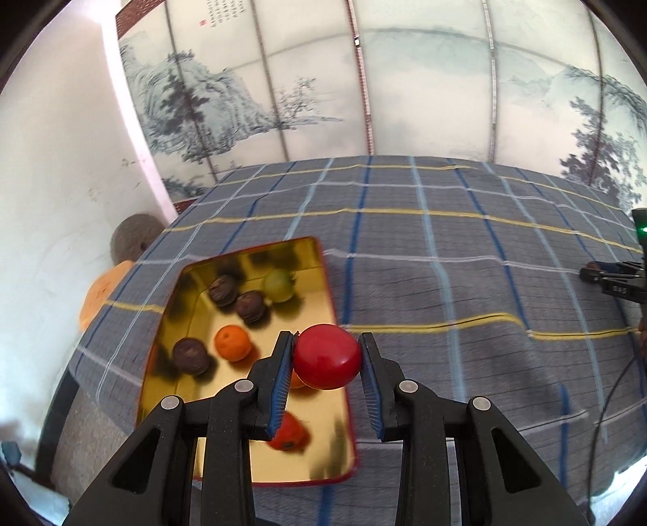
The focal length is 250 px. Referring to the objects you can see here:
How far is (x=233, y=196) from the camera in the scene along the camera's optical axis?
0.553 m

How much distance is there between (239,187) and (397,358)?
56.8cm

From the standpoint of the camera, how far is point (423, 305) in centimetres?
24.5

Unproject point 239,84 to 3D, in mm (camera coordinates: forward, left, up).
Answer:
(927, 427, 949)

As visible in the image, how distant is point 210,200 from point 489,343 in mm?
631

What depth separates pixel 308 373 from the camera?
98mm

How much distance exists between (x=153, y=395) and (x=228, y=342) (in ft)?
0.314

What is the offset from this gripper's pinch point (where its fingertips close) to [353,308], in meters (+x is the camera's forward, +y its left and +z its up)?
(0.127, -0.031, -0.002)

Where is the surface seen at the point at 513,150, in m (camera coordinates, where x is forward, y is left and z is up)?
(0.682, -0.751, 0.488)

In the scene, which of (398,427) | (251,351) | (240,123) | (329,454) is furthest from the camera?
(240,123)

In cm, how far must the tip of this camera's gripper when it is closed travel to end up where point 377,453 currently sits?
11.3

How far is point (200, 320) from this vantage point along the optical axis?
0.932ft

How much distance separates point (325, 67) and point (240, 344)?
1.034 meters

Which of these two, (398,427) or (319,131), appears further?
(319,131)

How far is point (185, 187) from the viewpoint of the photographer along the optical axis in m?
1.459

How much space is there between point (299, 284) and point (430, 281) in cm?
15.6

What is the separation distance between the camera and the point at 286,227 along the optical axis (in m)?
0.398

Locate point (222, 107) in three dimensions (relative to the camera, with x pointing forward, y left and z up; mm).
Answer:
(1027, 544, 888)

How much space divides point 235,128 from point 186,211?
33.36 inches

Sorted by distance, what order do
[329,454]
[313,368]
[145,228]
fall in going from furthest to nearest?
1. [145,228]
2. [329,454]
3. [313,368]

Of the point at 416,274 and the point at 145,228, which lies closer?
the point at 416,274

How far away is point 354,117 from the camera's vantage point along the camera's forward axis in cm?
85.0

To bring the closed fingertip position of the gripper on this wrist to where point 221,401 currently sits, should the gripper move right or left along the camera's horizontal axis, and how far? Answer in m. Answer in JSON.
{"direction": "left", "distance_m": 0.032}

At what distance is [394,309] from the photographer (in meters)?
0.249

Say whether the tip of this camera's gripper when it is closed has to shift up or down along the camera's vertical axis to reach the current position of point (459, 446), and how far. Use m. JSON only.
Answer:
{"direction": "down", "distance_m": 0.021}

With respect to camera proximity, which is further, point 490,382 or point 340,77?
point 340,77

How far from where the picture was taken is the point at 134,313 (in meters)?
0.307
